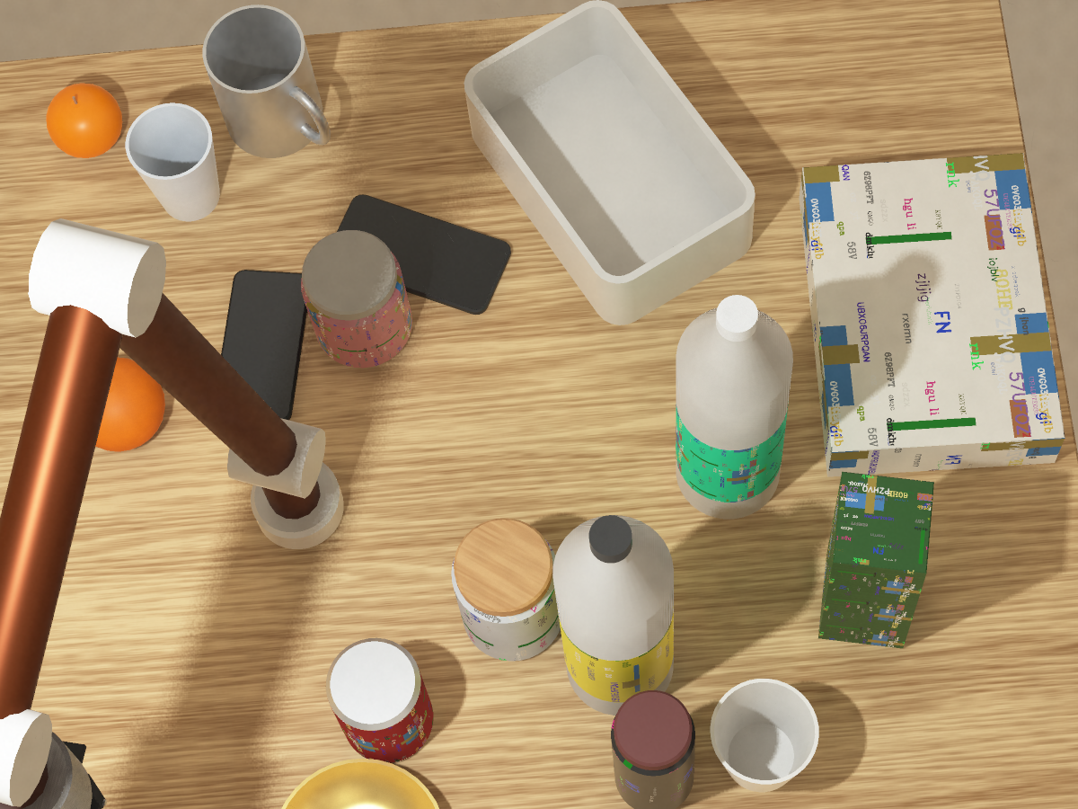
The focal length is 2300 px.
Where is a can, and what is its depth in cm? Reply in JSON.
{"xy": [380, 699], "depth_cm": 177.4}
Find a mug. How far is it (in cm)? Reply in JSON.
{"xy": [260, 63], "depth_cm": 210.2}
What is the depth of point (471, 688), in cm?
188.7
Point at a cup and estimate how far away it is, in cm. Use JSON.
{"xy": [764, 733], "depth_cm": 185.5}
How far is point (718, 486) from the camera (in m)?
1.866
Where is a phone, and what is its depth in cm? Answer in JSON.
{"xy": [267, 334], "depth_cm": 201.3}
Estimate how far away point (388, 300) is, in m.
1.925
